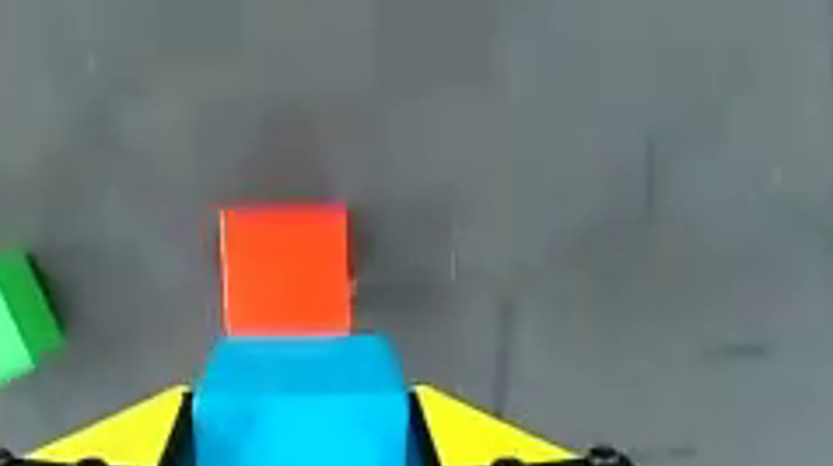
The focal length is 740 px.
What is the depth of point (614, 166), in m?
0.21
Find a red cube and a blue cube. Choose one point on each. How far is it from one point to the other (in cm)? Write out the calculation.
Red cube: at (285, 271), depth ≈ 17.5 cm
Blue cube: at (306, 453), depth ≈ 10.3 cm
Difference across the image ≈ 1.6 cm
Depth difference = 17.5 - 10.3 = 7.2 cm
Straight-line distance = √(difference across the image² + depth difference²) = √(1.6² + 7.2²) = 7.4 cm
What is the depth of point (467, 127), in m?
0.21
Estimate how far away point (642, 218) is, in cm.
21.2
